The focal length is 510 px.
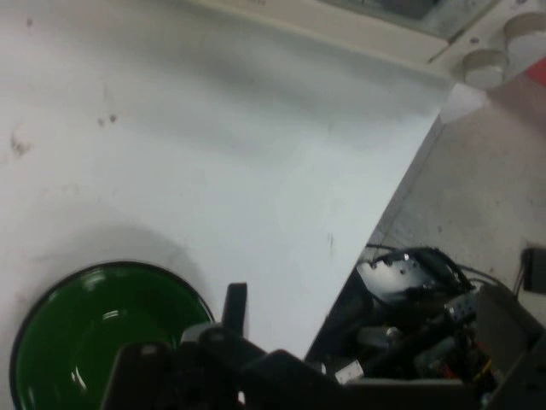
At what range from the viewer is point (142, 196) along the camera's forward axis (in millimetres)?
478

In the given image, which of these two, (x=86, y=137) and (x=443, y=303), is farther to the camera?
(x=443, y=303)

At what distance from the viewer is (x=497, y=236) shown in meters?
1.231

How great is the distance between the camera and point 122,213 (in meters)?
0.471

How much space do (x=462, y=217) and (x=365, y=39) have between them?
2.671ft

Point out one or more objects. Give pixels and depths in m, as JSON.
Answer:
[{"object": "bowl", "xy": [95, 337], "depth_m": 0.434}]

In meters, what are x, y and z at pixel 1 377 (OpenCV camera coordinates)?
(-0.221, 0.141, 0.423)

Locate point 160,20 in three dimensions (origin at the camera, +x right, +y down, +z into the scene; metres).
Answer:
(-0.112, -0.182, 0.515)

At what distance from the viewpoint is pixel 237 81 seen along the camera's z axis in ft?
1.712

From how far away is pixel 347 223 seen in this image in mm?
519

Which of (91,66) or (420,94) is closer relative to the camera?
(91,66)

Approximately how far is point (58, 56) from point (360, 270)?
25.40 inches

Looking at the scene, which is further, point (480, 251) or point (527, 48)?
point (480, 251)

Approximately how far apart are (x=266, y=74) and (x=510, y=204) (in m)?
0.938

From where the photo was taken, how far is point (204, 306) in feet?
1.401

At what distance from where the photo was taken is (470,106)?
1.292 metres

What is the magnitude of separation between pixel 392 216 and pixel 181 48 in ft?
2.546

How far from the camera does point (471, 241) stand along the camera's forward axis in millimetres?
1212
